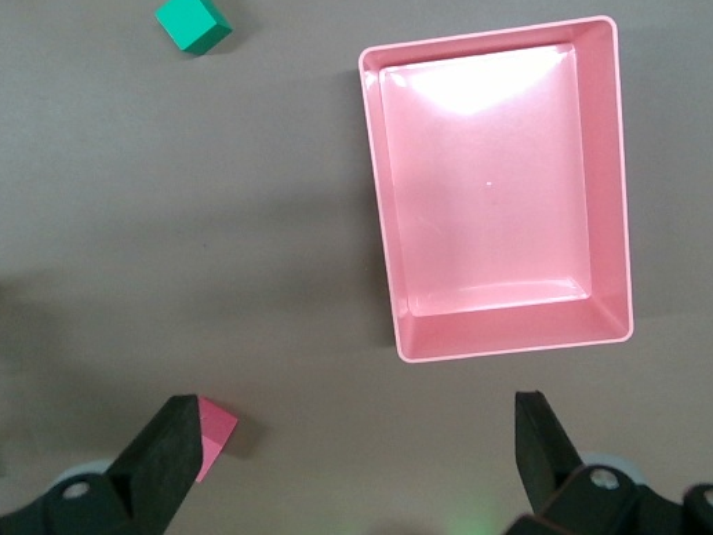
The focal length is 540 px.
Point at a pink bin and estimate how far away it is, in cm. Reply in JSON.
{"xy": [610, 178], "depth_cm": 54.2}
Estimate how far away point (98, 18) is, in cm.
60.8
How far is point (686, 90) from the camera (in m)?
0.588
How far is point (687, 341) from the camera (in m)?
0.641
